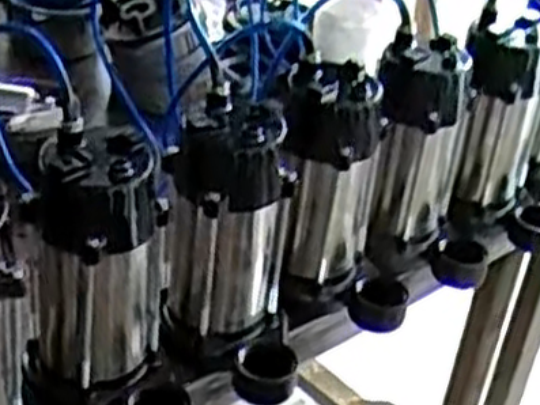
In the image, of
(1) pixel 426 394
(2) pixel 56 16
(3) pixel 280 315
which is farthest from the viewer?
(1) pixel 426 394

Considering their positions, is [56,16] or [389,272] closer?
[389,272]

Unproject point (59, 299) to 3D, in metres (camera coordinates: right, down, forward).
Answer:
(-0.169, 0.078, 0.831)

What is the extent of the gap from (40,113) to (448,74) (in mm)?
483

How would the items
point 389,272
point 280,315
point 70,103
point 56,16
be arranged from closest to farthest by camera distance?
point 70,103
point 280,315
point 389,272
point 56,16

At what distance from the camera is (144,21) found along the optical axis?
4.296 ft

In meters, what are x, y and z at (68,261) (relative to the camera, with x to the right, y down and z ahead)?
(-0.154, 0.045, 0.793)

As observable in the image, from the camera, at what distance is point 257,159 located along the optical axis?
0.827 meters

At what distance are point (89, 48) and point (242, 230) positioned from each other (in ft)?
2.181

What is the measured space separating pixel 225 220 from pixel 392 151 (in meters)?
0.274

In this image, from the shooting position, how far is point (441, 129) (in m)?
1.013

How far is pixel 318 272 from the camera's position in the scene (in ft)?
3.299

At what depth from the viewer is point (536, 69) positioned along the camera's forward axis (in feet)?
3.556

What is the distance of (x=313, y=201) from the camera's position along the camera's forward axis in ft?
3.152

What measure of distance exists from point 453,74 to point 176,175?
302 millimetres

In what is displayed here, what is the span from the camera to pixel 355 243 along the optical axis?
3.370ft

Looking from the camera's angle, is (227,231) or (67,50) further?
(67,50)

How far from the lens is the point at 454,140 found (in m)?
1.050

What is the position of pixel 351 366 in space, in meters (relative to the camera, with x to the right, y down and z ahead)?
(0.153, 0.308, 1.941)

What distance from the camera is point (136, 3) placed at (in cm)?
133.5

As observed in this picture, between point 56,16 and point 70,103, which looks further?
point 56,16

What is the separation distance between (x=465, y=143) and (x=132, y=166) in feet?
1.533

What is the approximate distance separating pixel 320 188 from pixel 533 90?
0.954ft
